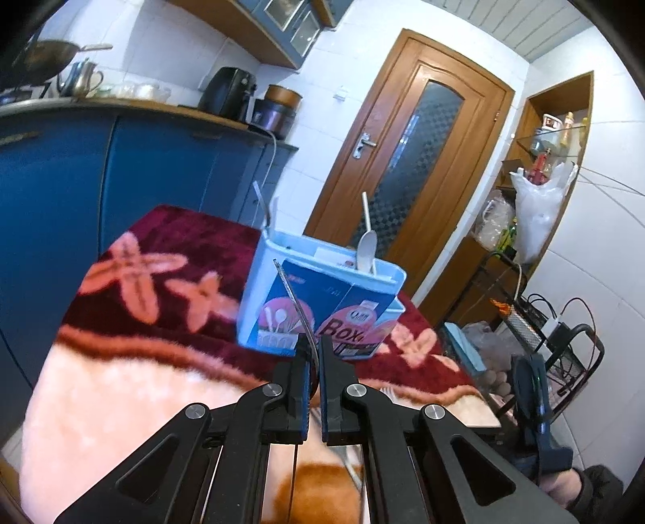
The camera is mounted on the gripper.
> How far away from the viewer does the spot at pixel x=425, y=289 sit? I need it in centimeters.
151.6cm.
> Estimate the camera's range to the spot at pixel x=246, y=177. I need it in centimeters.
113.0cm.
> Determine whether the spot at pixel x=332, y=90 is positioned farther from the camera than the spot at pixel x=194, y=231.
Yes.
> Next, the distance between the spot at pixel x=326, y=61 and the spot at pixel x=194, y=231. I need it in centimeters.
155.8cm.
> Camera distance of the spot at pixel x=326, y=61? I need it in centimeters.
117.4cm.
